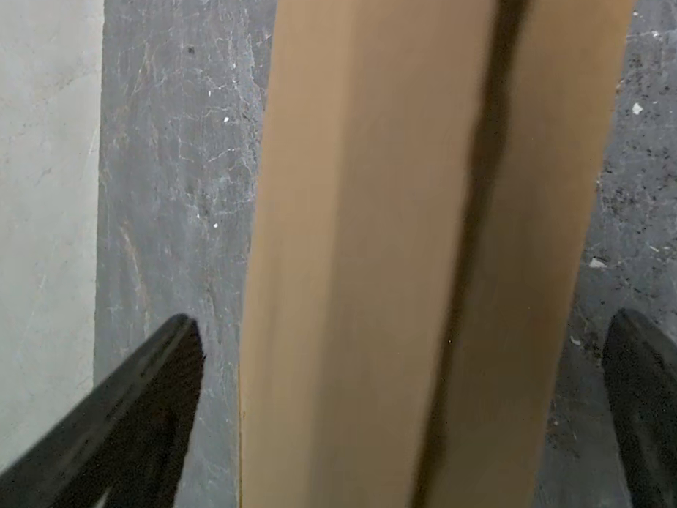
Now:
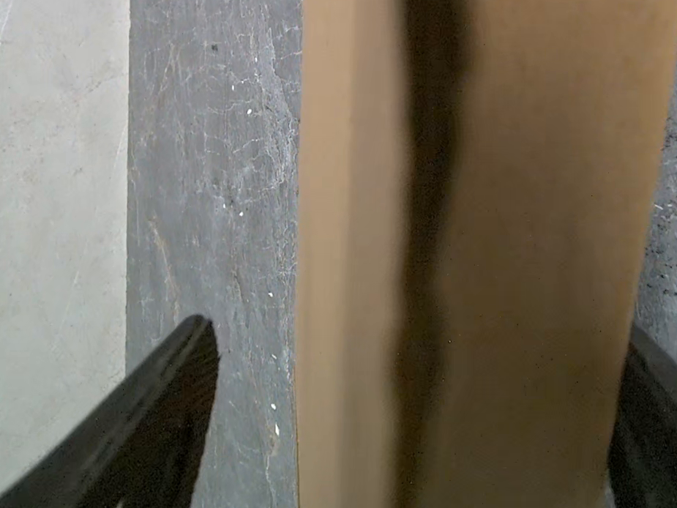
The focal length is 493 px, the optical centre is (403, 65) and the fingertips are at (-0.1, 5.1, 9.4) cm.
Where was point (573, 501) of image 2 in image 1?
out of view
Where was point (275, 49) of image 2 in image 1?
[254, 56]
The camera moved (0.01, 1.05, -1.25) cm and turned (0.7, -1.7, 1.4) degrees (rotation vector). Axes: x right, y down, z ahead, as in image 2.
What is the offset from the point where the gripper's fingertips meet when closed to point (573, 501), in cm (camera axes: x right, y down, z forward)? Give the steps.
In image 1: out of view, so can't triangulate
Estimated depth ≈ 7.9 cm
Right of the camera ≈ 2.7 cm
Down from the camera ≈ 6.6 cm
Offset = (right, down, depth) - fingertips = (2.7, 6.6, 7.9) - (-0.1, 5.1, 9.4) = (2.8, 1.5, -1.5) cm
Between the fingers? maybe
